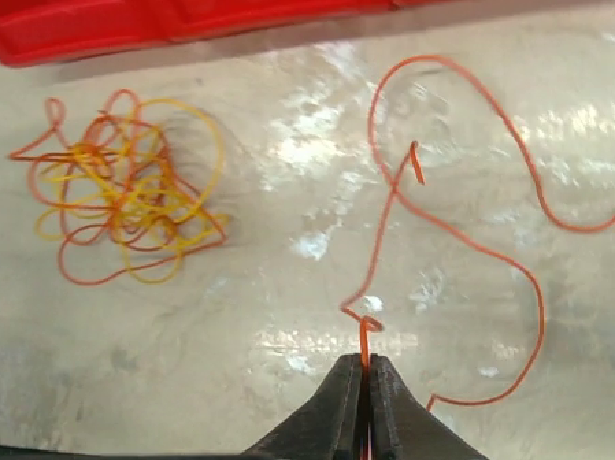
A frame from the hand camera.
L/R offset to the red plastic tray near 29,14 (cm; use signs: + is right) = -18.2
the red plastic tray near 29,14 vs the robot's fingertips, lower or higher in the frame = higher
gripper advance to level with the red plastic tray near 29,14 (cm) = 22.0
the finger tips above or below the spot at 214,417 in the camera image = above
